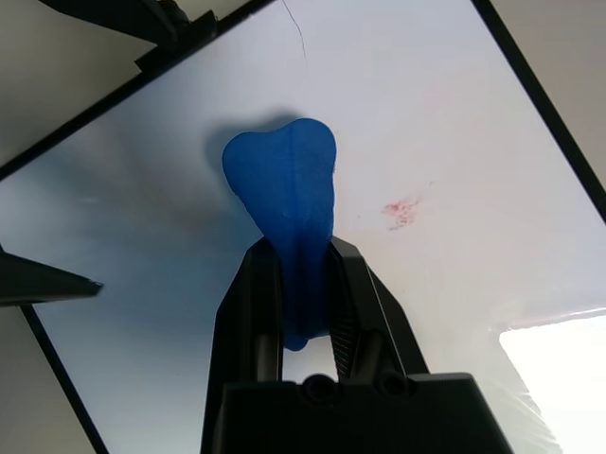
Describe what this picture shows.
A black gripper holds a blue, bone-shaped object over a shiny white board with black edges and a faint red smudge on it.
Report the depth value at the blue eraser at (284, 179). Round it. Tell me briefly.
The blue eraser at (284, 179) appears at a camera distance of 0.12 metres.
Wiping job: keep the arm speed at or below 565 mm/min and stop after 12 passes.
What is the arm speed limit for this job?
565 mm/min
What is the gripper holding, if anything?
A blue, bone-shaped object
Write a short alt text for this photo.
Black gripper holding a blue object above a white surface with a red mark.
